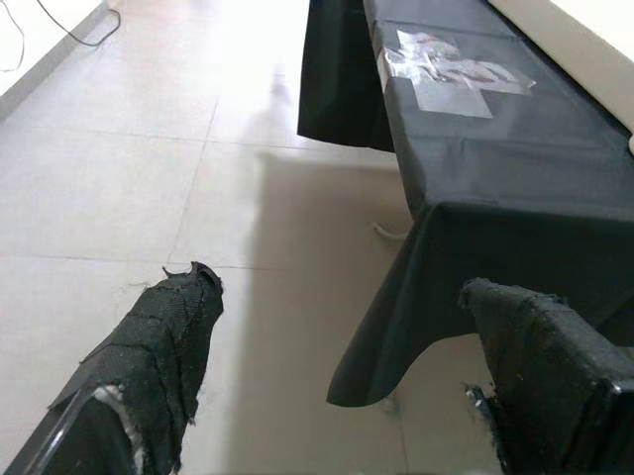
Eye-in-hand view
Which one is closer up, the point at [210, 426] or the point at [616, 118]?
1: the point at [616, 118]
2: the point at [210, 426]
1

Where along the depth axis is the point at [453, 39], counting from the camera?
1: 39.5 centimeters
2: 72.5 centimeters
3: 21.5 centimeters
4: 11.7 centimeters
1

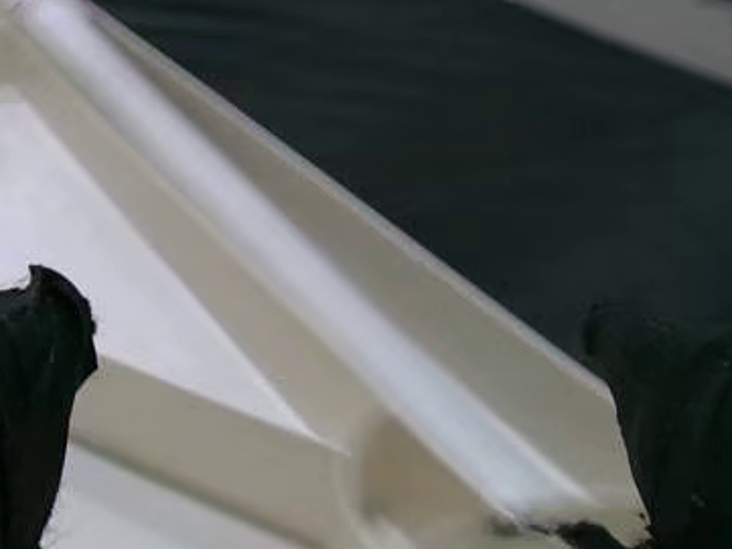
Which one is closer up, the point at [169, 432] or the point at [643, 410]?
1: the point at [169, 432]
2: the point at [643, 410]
2

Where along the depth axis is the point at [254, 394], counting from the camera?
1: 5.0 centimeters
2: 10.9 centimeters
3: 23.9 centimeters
3

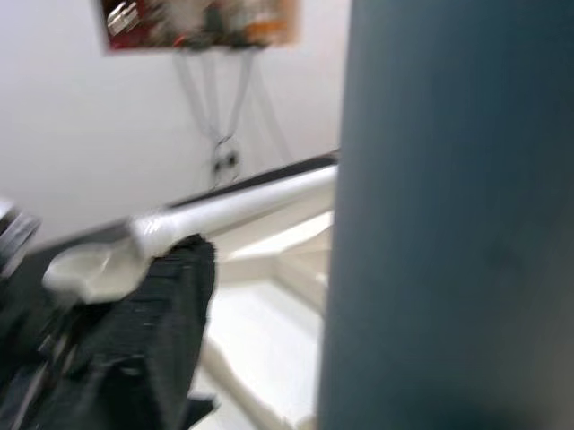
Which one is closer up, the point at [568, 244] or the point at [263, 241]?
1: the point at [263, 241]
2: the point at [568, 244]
2

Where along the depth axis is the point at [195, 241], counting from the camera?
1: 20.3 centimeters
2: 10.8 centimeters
2

